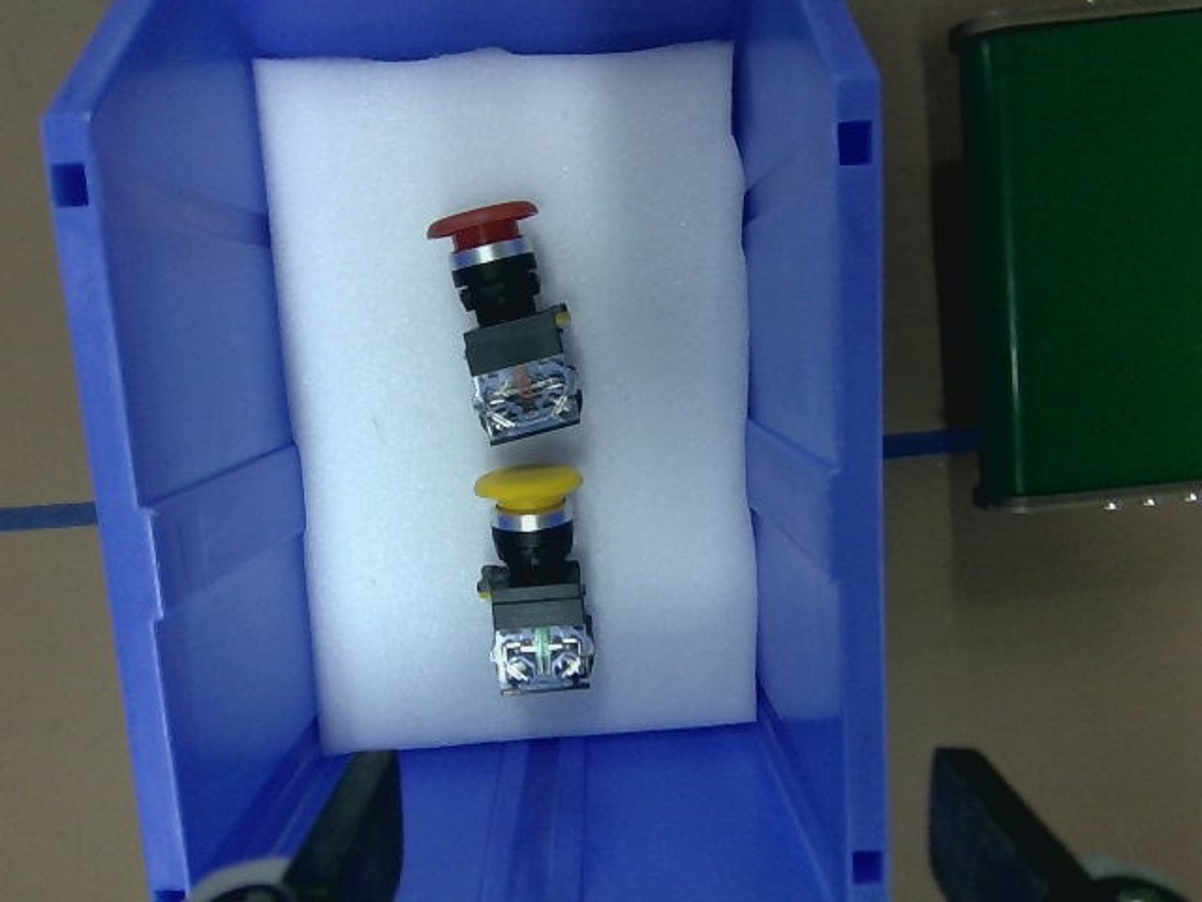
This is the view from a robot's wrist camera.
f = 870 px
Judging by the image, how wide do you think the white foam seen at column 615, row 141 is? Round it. Around 7 inches, I'd say.
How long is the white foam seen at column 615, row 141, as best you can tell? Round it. That's around 10 inches.
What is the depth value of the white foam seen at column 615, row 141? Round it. I'd estimate 12 inches.
